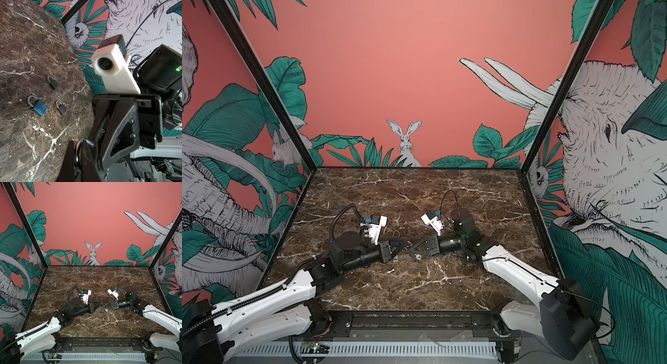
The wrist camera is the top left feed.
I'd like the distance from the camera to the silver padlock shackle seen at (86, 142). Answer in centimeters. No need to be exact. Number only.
9

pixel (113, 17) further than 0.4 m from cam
Yes.

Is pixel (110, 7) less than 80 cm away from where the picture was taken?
Yes.

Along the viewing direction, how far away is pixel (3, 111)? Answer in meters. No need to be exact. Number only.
0.21

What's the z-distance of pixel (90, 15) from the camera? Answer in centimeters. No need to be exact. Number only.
68

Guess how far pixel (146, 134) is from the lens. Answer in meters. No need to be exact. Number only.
0.16

